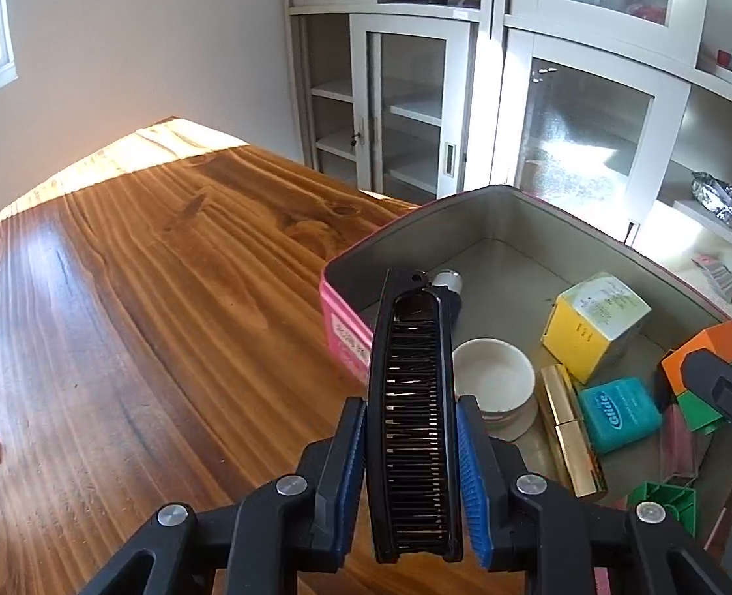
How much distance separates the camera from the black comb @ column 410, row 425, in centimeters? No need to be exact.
11 cm
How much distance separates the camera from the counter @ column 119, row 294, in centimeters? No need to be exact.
31 cm
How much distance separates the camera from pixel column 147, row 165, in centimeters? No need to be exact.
52 cm
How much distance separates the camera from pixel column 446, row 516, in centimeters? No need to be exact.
9 cm
